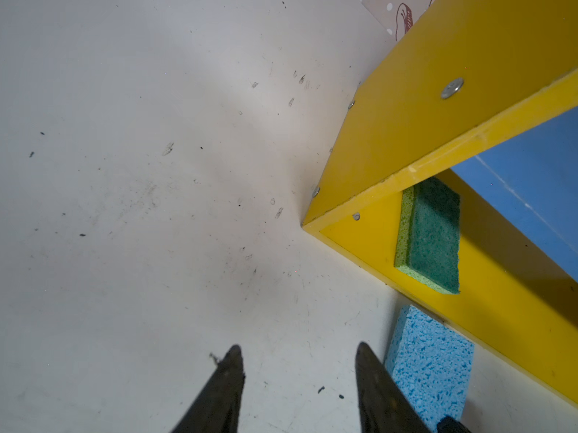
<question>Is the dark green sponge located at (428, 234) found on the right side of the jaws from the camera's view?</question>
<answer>Yep</answer>
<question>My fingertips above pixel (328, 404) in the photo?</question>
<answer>Yep</answer>
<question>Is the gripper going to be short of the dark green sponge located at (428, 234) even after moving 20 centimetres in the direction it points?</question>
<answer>Nope</answer>
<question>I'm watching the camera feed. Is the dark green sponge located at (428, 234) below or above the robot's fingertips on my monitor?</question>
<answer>Above</answer>
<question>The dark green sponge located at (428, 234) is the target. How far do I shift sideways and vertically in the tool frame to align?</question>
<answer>13.6 centimetres to the right, 4.3 centimetres down</answer>
